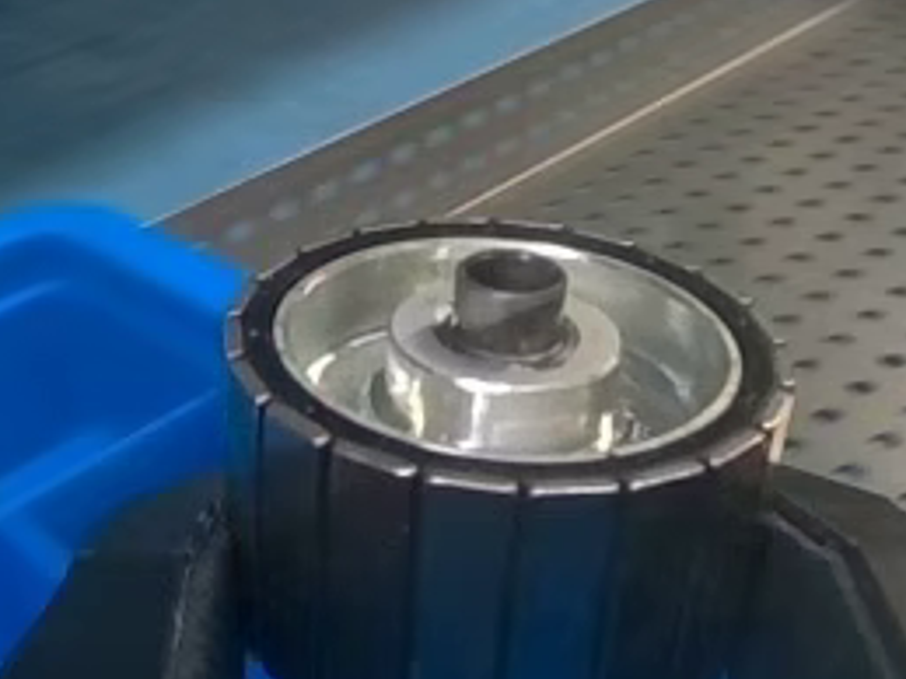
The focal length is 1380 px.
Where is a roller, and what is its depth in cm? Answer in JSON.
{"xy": [501, 467], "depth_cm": 7.6}
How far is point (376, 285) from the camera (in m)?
0.10
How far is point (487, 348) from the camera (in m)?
0.09
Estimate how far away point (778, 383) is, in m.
0.08
